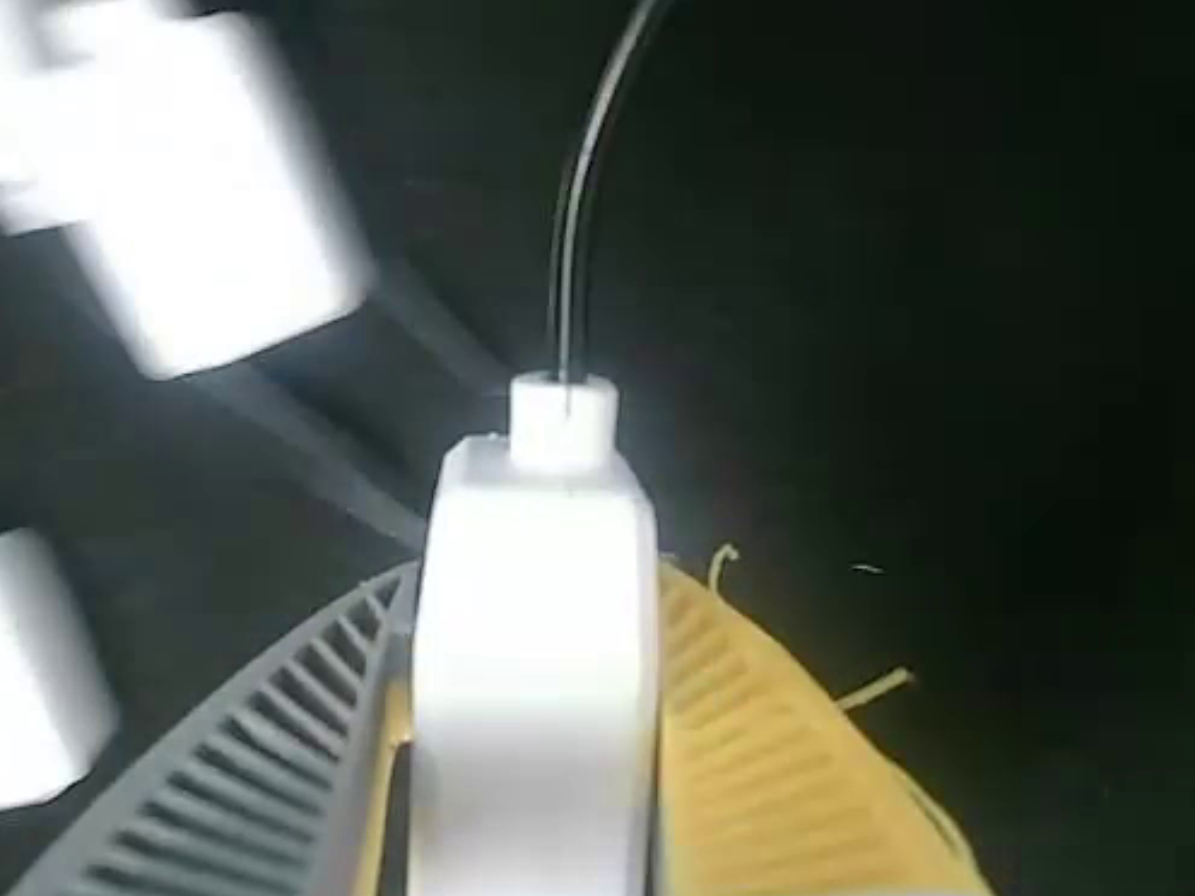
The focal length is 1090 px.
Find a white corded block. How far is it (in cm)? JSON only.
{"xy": [536, 622], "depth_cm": 10.8}
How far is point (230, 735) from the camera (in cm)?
9.9
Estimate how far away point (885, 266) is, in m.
0.20
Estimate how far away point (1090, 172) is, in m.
0.19
